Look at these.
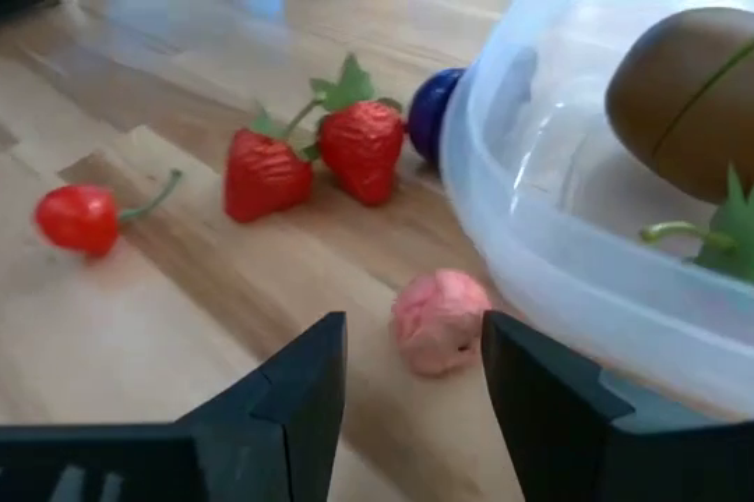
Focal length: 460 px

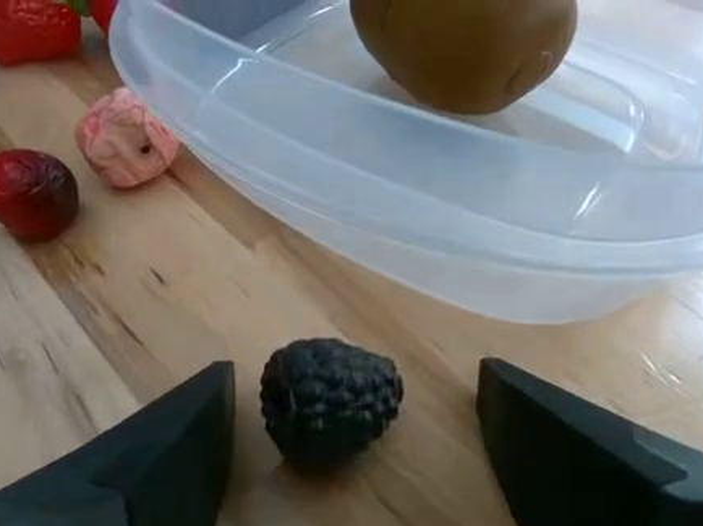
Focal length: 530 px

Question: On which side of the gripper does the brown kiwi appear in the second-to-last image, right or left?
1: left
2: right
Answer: 2

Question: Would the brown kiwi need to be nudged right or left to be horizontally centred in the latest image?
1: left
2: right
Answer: 1

